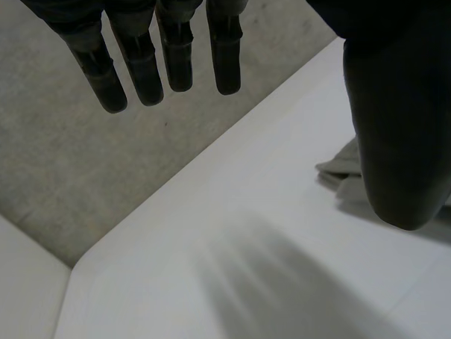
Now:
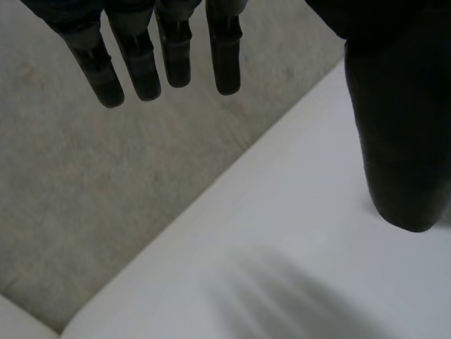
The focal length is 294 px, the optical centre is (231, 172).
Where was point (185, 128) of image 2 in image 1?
[197, 76]
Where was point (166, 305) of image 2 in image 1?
[175, 239]
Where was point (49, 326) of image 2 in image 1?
[61, 260]
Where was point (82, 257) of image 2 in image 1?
[92, 197]
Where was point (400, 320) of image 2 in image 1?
[409, 238]
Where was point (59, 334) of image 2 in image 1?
[70, 268]
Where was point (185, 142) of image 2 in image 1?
[197, 90]
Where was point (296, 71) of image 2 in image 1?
[314, 23]
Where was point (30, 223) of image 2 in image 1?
[43, 160]
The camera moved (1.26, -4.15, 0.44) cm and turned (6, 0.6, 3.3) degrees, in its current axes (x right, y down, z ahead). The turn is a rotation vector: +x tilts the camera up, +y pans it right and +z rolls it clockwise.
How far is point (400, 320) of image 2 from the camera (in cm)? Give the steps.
In image 1: (409, 238)
Lens distortion: small
With the camera's turn undone = (409, 238) rotated by (-6, -0.6, -3.3) degrees = (414, 260)
Disparity in y = 260 - 320 = -60 px
Pixels from centre = 260 - 172 = 88 px
Depth = (focal length · move down - pixels from centre · move ahead) / disparity = (294 · (-4.15) - 88 · 0.44) / (-60) = (-1220.1 - 38.72) / (-60) = -1258.82 / (-60) = 21.0 cm
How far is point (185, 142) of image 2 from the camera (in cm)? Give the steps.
In image 1: (197, 90)
Lens distortion: small
With the camera's turn undone = (197, 90) rotated by (-6, -0.6, -3.3) degrees = (191, 124)
Disparity in y = 124 - 142 = -18 px
Pixels from centre = 124 - 172 = -48 px
Depth = (focal length · move down - pixels from centre · move ahead) / disparity = (294 · (-4.15) - (-48) · 0.44) / (-18) = (-1220.1 - (-21.12)) / (-18) = -1198.98 / (-18) = 66.6 cm
